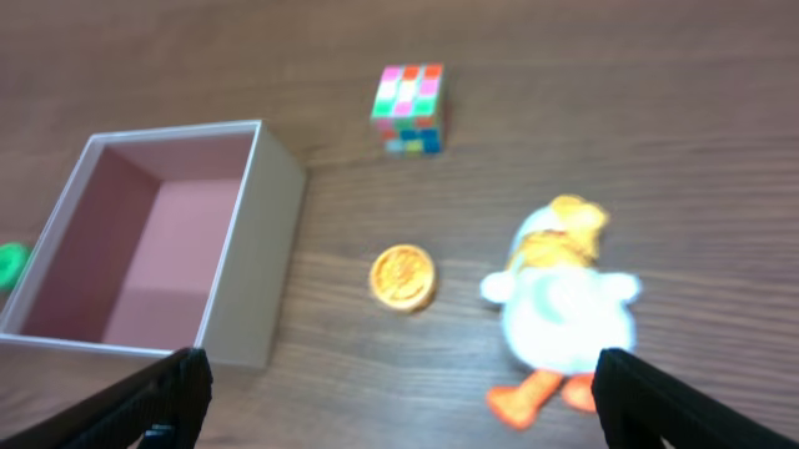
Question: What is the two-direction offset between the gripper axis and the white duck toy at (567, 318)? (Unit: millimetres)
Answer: To line the gripper up with the white duck toy at (567, 318) in its own frame, it should move 96 mm to the right and 72 mm down.

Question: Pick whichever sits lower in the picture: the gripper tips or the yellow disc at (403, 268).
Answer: The gripper tips are lower in the picture.

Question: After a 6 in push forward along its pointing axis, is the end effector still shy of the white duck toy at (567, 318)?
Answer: nope

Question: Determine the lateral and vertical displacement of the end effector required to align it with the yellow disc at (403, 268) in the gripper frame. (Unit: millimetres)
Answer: The in-plane displacement from the gripper axis to the yellow disc at (403, 268) amounts to 5 mm to the right and 98 mm down.

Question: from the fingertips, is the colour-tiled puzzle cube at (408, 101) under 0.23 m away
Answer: nope

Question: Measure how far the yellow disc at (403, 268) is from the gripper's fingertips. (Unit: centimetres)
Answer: Close to 23.1 cm.

